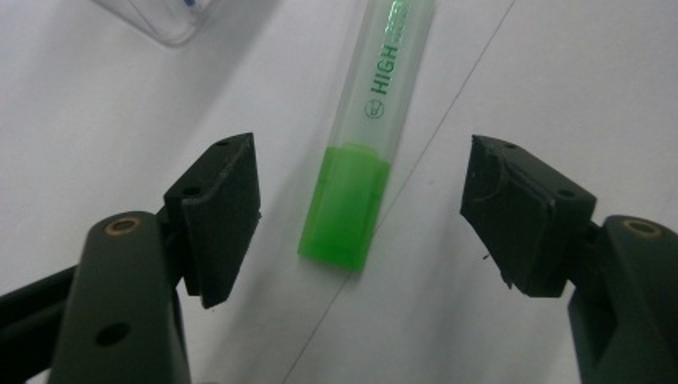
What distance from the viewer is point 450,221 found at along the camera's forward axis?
0.133m

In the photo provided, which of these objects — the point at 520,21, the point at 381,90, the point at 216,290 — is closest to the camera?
the point at 216,290

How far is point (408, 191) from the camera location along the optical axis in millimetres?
134

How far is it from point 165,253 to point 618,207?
160 mm

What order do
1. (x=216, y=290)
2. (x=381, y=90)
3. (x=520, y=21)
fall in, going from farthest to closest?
(x=520, y=21) > (x=381, y=90) > (x=216, y=290)

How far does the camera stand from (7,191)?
130 millimetres

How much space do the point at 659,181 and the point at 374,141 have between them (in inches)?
4.62

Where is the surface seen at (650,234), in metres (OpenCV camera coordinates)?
(0.063, 0.009, 0.070)

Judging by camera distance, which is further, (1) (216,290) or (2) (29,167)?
(2) (29,167)

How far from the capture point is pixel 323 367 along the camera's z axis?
125 mm

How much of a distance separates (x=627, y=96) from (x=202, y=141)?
0.174 m

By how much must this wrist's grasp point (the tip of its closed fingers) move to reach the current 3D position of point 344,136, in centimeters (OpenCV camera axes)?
(-0.3, -1.6, 1.9)

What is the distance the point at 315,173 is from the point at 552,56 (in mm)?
110

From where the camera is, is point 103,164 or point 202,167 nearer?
point 202,167

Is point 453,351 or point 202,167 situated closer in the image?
point 202,167

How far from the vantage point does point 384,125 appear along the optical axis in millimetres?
124

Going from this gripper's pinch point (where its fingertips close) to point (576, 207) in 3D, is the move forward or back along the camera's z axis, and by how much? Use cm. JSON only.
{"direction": "back", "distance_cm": 3.5}

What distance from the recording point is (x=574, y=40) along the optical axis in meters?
0.145

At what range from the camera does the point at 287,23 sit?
142mm

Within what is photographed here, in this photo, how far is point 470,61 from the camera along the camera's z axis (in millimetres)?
142

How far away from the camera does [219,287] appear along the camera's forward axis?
83mm

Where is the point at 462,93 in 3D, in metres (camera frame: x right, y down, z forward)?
(0.050, -0.040, 0.140)

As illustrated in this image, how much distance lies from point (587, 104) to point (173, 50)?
170 mm

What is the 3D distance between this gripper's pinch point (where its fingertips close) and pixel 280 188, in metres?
0.037

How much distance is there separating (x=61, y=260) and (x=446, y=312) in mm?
144

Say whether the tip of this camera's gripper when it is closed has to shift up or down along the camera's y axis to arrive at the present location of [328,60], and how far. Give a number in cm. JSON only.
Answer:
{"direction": "up", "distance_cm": 4.9}

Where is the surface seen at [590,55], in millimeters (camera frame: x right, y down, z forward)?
(105, -57, 144)
